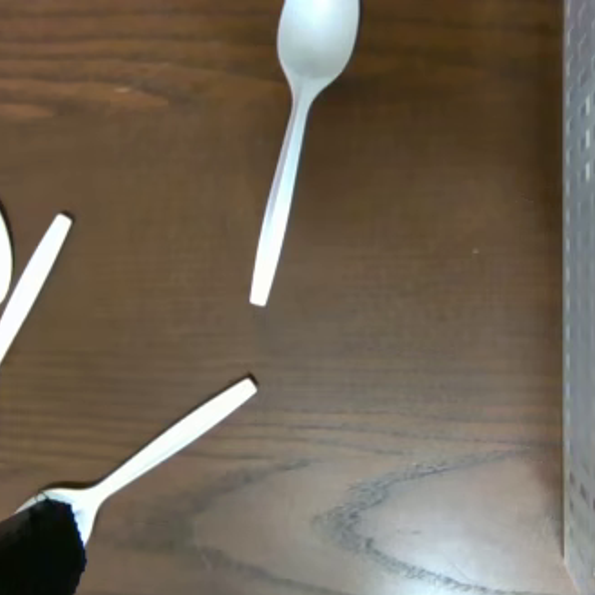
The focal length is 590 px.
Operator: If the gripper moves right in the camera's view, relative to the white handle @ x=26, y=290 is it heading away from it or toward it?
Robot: away from it
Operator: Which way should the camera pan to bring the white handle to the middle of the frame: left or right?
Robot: left
